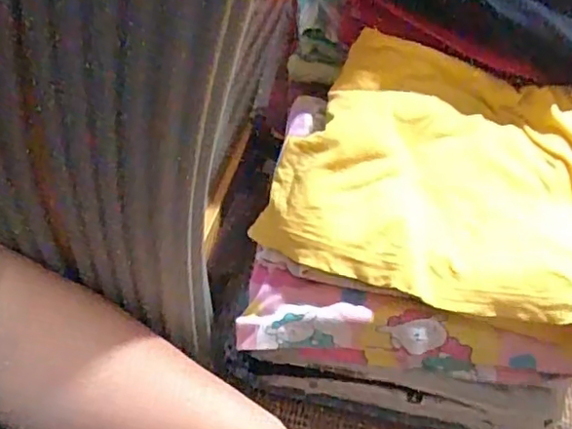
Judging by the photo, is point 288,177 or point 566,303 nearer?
point 566,303

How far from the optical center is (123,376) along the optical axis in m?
0.33

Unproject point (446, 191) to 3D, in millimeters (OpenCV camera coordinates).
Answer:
(113, -16, 409)

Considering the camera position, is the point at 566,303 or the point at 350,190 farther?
the point at 350,190

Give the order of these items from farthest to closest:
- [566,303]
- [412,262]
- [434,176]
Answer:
[434,176], [412,262], [566,303]

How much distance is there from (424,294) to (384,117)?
0.14 m

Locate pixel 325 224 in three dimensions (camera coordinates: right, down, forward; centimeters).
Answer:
(2.6, 0.7, 38.1)

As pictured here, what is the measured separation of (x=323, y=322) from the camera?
0.38 m

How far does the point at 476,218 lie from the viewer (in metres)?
0.40

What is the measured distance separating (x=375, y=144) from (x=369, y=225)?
64 millimetres

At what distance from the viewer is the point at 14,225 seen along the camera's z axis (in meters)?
0.34

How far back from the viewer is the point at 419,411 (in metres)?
0.45

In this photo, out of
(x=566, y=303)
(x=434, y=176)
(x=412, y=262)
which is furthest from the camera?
(x=434, y=176)

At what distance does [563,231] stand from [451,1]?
18.2 cm

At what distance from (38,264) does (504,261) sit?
285 millimetres

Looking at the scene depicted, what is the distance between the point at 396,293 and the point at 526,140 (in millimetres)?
157

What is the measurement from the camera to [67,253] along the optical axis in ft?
1.13

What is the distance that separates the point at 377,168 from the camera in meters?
0.41

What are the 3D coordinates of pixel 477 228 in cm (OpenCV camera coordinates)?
(13.1, 1.0, 39.4)

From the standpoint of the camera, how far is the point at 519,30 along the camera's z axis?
42.4 centimetres

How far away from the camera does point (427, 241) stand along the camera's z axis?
0.39m

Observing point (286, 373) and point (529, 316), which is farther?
point (286, 373)

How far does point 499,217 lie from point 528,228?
0.068 feet
